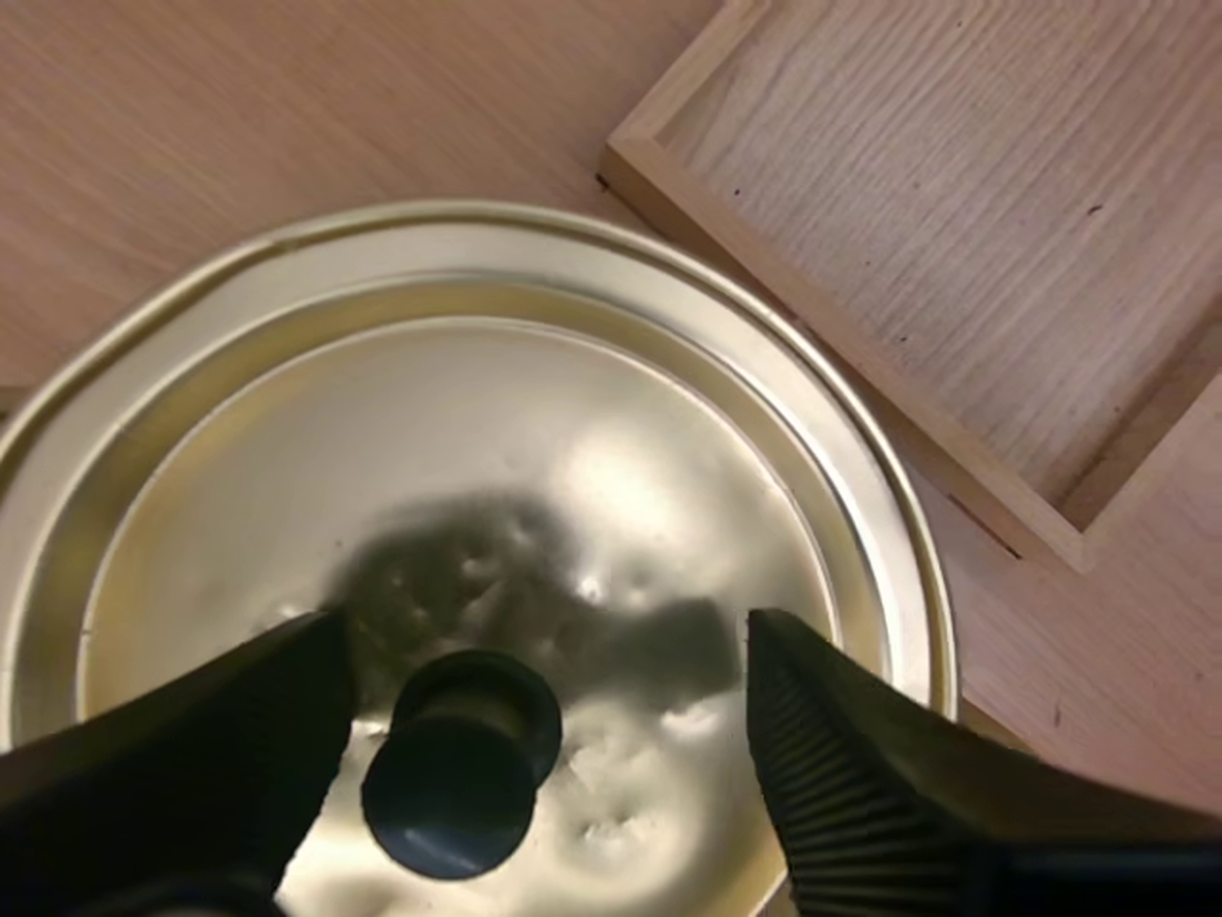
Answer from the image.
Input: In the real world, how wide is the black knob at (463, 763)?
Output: 2.1 centimeters
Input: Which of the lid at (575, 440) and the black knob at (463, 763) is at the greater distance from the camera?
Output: The lid
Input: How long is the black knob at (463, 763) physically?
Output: 3.4 centimeters
